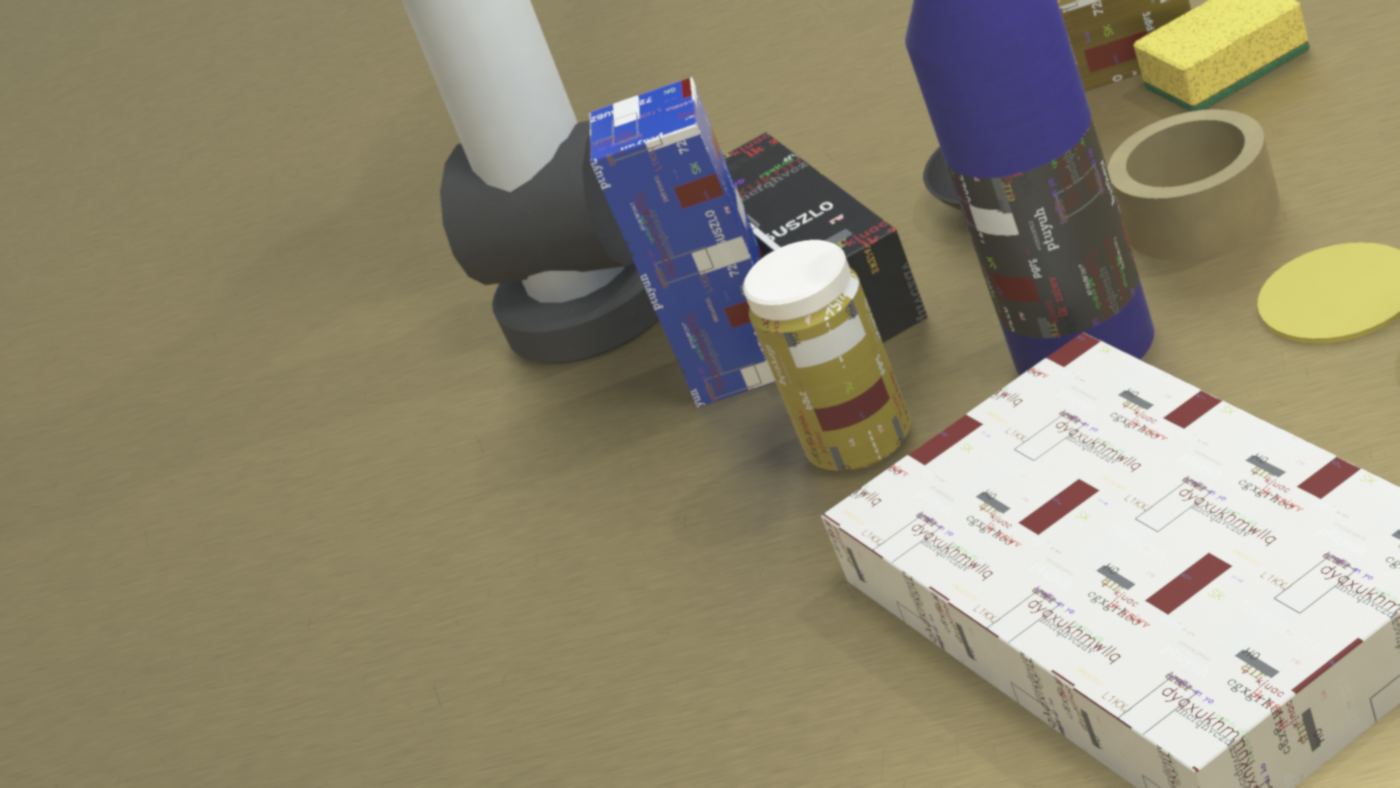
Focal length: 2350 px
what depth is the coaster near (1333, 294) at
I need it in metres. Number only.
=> 1.39
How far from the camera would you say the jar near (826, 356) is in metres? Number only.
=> 1.37
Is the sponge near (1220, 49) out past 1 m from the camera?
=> yes
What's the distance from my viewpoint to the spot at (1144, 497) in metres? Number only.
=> 1.23
